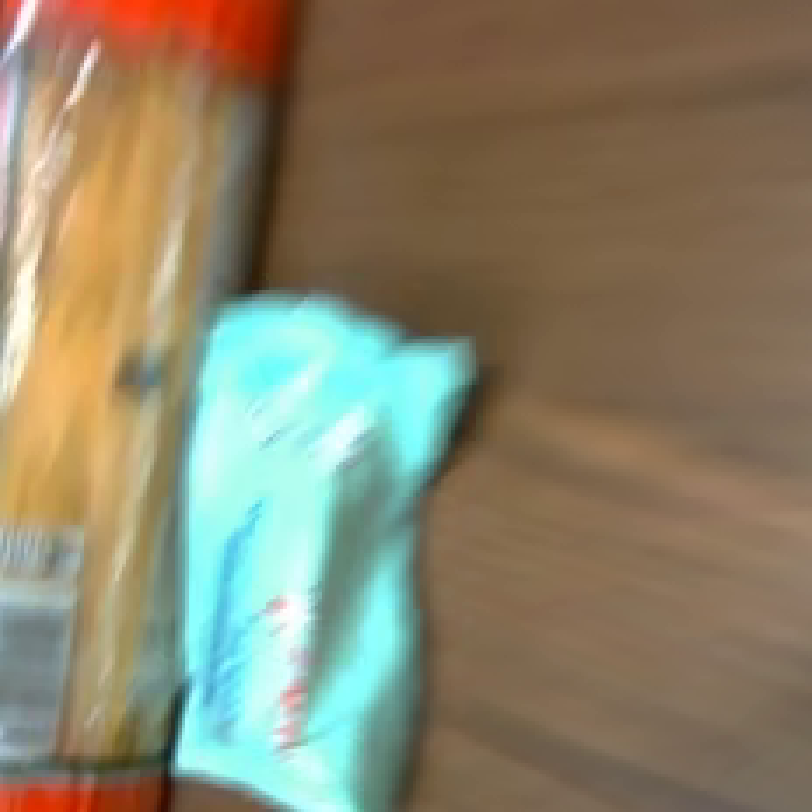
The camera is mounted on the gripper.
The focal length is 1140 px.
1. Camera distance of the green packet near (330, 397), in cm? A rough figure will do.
26 centimeters
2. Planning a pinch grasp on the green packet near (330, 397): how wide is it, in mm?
57 millimeters
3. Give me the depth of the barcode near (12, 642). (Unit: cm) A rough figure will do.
28 centimeters
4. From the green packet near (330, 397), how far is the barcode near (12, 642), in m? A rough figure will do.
0.10 meters
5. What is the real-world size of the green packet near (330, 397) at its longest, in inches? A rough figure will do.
5 inches
